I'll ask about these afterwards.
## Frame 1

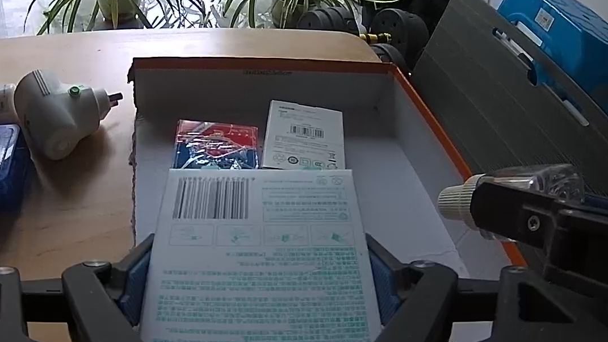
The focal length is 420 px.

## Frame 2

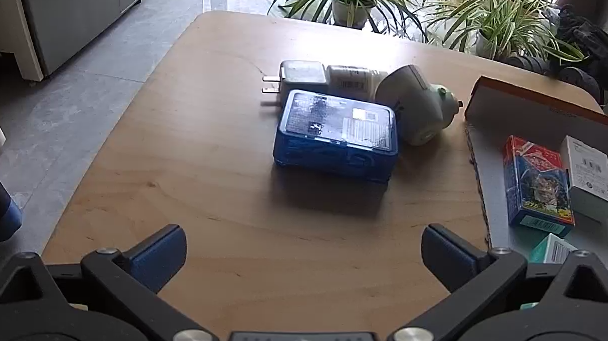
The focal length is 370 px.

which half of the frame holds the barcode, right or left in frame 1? left
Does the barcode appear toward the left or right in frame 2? right
